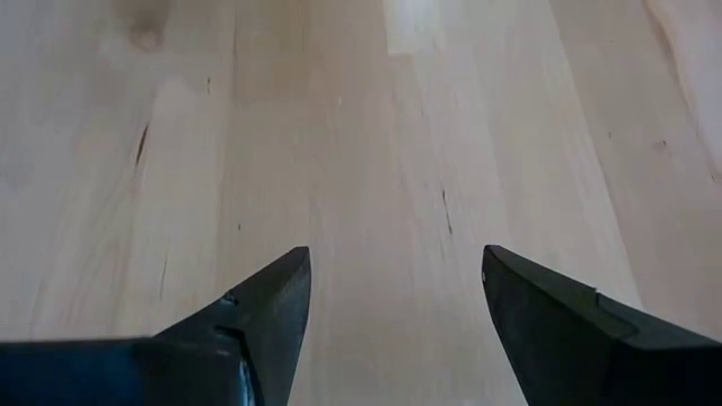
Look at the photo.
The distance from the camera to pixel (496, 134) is 182 mm.
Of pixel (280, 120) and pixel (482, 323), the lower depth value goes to pixel (482, 323).
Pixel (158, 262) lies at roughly 183 mm from the camera.
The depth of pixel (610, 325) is 62 mm.
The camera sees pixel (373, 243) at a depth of 172 mm.
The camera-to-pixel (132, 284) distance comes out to 180 mm.
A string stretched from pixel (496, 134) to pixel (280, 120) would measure 114 mm.
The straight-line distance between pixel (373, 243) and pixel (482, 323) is 58 mm.
